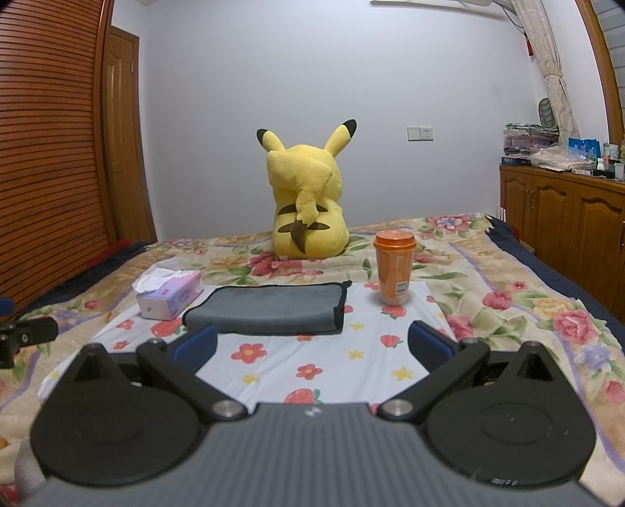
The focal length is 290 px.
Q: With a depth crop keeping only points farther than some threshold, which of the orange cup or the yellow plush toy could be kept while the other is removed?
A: the yellow plush toy
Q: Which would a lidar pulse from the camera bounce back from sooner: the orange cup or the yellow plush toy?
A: the orange cup
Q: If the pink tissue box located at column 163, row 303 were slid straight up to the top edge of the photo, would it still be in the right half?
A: no
